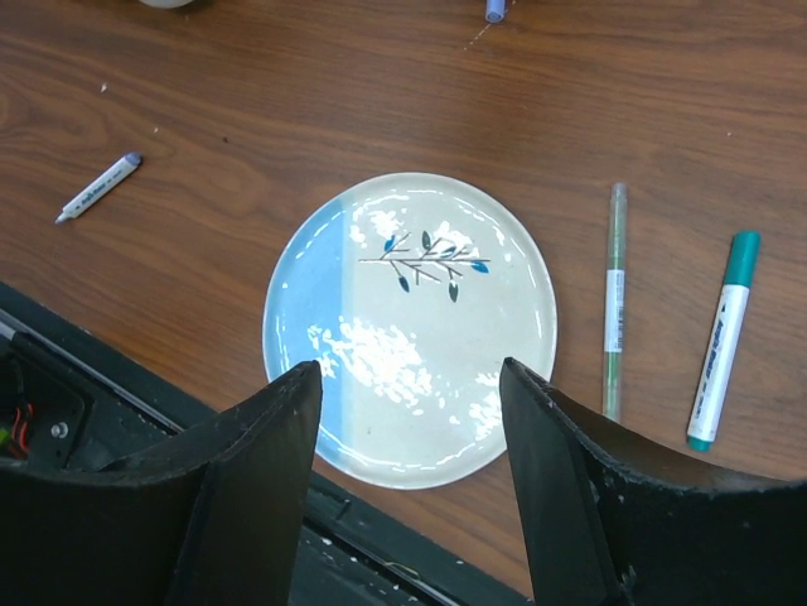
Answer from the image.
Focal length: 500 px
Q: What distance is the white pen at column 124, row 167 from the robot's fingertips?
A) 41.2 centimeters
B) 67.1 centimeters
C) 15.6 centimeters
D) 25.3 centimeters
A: A
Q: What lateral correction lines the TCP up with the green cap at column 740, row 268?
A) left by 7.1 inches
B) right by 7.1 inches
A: B
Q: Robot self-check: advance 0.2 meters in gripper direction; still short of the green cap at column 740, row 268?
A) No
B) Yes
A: A
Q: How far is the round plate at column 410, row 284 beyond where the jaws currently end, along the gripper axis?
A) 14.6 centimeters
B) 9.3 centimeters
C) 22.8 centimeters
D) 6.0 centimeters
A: A
